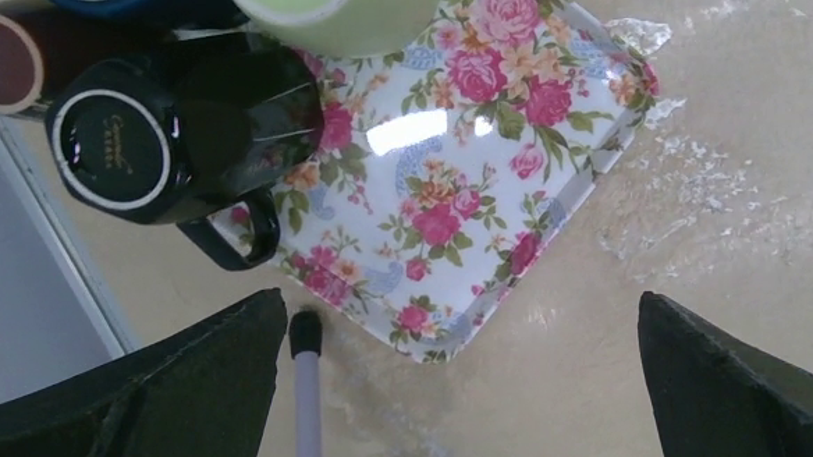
Between the black handle and the image centre, which has the larger pixel x-coordinate, the object or the centre?
the centre
After giving the photo a quarter turn to the right, is the gripper above or below the black handle?
below
